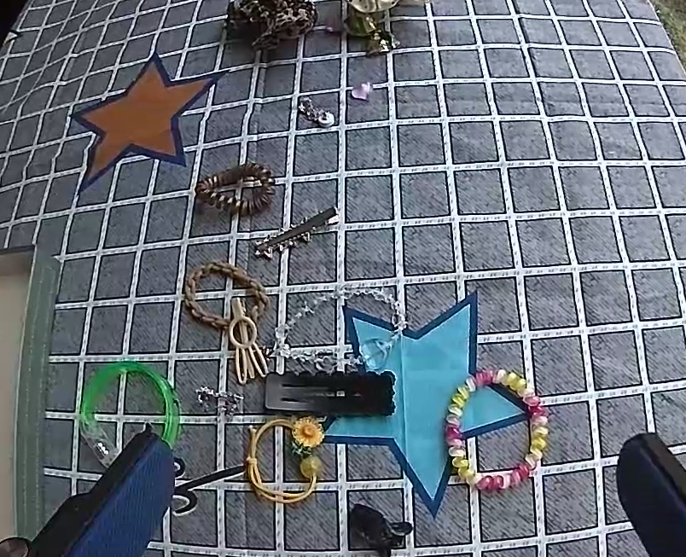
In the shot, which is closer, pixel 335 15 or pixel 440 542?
pixel 440 542

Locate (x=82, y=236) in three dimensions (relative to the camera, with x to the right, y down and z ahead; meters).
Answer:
(-0.218, -0.035, 0.399)

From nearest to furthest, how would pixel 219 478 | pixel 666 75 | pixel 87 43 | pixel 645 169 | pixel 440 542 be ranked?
pixel 440 542 → pixel 219 478 → pixel 645 169 → pixel 666 75 → pixel 87 43

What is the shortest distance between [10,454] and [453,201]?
389mm

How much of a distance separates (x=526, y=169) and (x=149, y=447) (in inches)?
13.11

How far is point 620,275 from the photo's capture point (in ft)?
1.053

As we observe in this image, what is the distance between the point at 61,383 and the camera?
353 millimetres

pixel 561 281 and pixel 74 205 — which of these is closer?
pixel 561 281

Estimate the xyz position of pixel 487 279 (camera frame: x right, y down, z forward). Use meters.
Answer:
(0.094, 0.000, 0.335)

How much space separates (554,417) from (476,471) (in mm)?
59

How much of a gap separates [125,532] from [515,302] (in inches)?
11.30

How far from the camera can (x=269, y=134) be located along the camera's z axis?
15.89 inches

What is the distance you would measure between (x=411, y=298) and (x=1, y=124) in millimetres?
475

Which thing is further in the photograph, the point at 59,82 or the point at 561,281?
the point at 59,82

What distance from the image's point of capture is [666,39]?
0.395 metres

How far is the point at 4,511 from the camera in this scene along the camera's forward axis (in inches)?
12.48

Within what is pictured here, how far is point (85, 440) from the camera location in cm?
33.4

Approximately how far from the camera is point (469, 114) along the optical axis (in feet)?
1.264

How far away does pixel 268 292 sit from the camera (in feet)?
1.166

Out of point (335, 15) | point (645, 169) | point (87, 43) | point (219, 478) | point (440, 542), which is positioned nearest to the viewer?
point (440, 542)

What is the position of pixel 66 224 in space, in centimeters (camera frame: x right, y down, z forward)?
(-24.0, -4.7, 40.7)

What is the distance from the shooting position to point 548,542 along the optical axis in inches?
10.49

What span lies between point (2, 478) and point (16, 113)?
0.370 m
